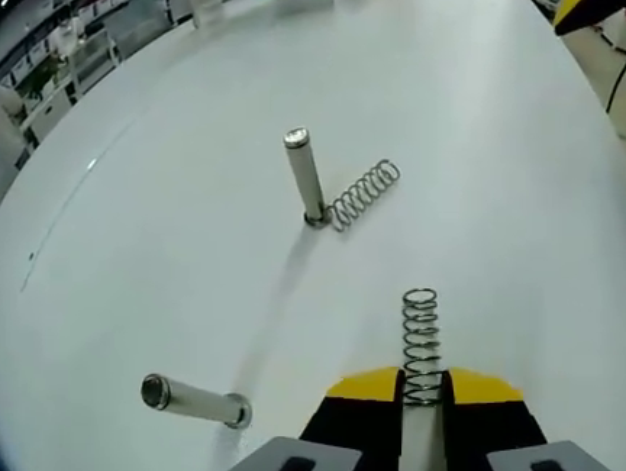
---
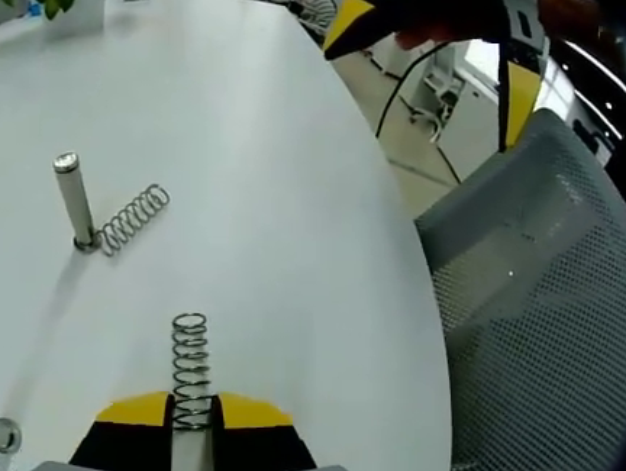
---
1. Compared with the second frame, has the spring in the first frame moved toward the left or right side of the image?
right
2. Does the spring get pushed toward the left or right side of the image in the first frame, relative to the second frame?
right
